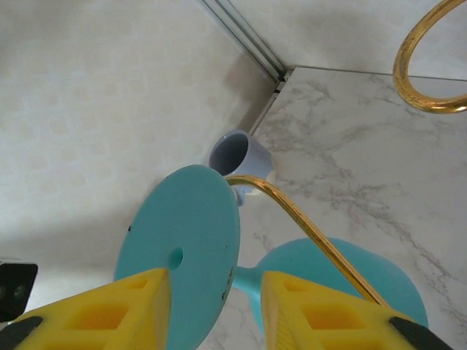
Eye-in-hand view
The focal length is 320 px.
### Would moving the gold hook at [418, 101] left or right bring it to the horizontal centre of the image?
left

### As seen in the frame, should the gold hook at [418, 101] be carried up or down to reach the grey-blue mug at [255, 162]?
down

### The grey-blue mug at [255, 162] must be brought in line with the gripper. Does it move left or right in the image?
left

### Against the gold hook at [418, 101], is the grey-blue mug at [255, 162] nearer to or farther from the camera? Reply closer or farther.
farther

